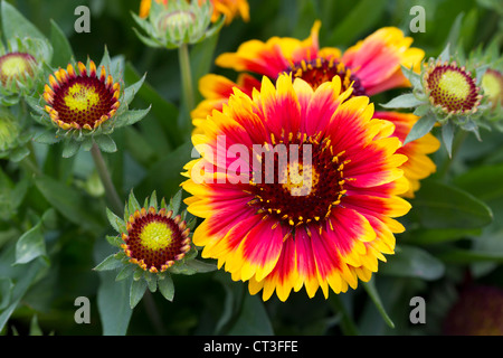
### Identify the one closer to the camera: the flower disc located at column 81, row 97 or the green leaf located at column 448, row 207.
The flower disc

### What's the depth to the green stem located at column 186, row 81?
34.0 cm

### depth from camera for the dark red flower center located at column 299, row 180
30.2 cm

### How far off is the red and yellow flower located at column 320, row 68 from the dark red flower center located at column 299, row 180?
5.3 cm

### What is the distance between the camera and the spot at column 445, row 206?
35.0 cm

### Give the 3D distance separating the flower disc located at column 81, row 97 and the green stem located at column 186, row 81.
6.1 cm

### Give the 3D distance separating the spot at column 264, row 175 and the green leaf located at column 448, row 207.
9.1 cm

